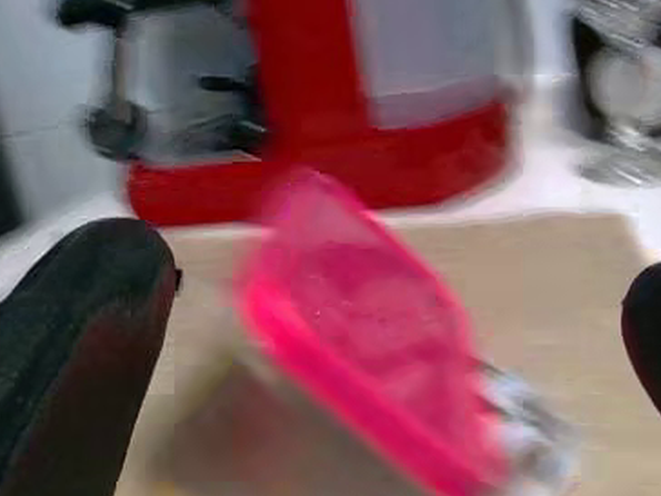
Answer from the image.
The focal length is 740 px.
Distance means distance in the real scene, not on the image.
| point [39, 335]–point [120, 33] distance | 43.4 cm. |
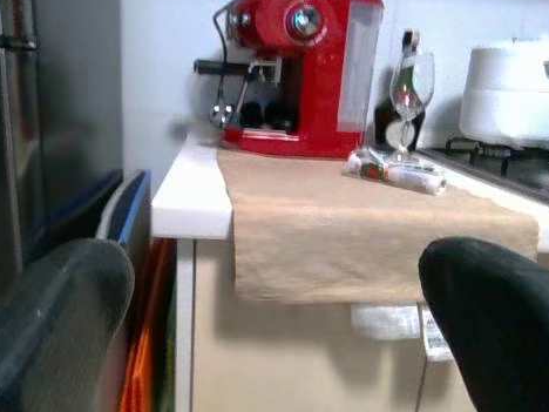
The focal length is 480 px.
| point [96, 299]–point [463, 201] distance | 57.6 cm. |
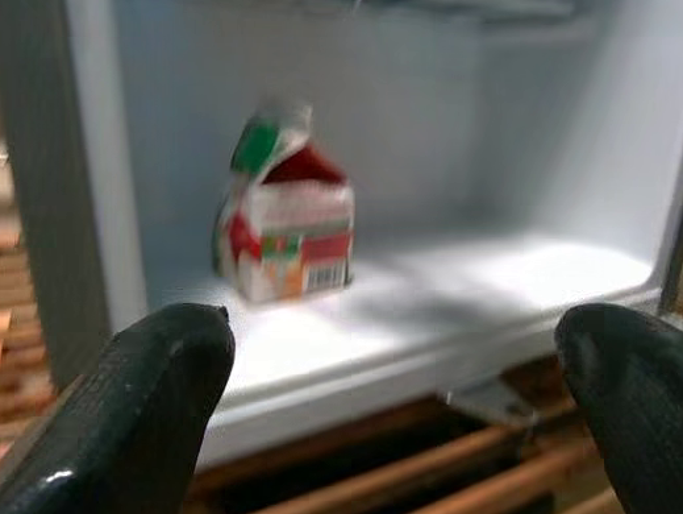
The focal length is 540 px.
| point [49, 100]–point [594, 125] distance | 37.0 cm. |
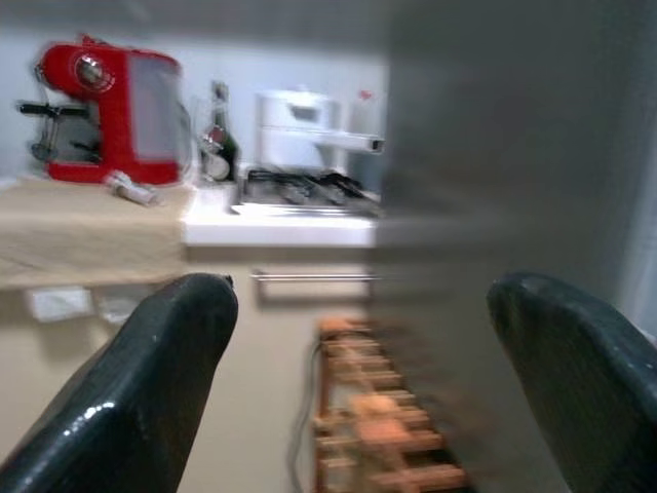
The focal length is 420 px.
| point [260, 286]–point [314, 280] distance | 8.8 cm. |
